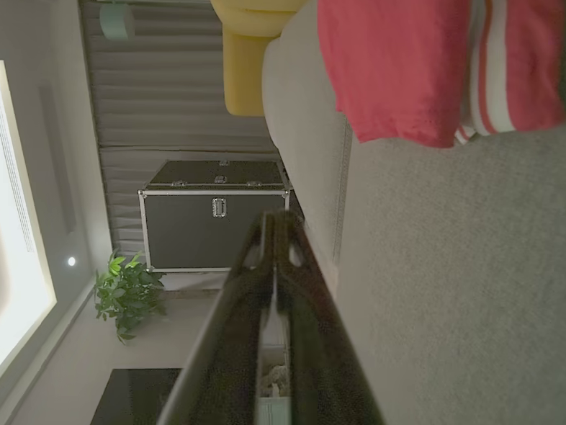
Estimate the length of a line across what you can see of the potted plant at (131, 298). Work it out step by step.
Real span ≈ 62.5 cm
Edge pixels: (105, 272), (150, 317)
Apparent span = √((150 − 105)² + (317 − 272)²) = 64 px
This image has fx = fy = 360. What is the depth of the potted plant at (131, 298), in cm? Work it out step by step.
Distance = focal length × real span ÷ apparent span = 360 × 62.5 ÷ 64 = 351.6 cm
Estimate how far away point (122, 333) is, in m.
3.277
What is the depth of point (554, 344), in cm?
13.0
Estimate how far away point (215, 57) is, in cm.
343.1
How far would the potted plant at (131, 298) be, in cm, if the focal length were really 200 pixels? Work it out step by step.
Distance = focal length × real span ÷ apparent span = 200 × 62.5 ÷ 64 = 195.3 cm
